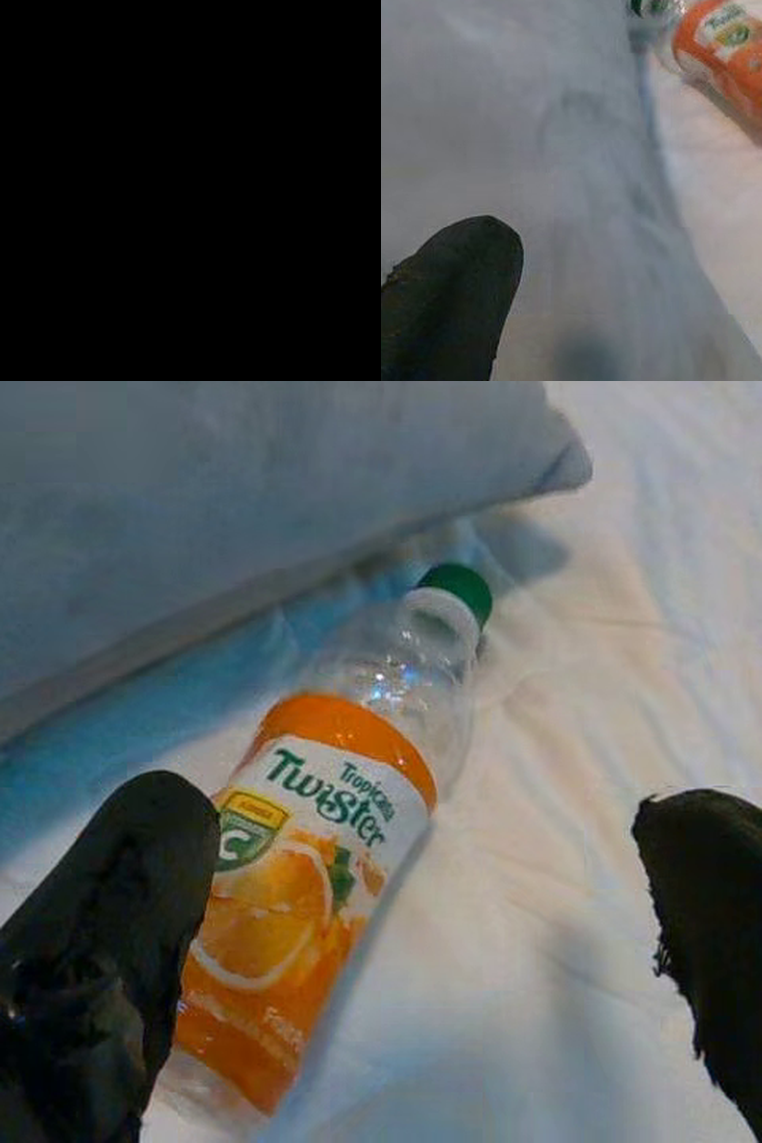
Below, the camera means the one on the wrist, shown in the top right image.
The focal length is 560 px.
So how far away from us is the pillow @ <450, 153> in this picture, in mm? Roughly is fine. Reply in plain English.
Roughly 193 mm.
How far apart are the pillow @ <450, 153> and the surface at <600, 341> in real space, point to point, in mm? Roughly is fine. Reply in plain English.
It's about 81 mm.
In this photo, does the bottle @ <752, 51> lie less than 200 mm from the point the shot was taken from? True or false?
False.
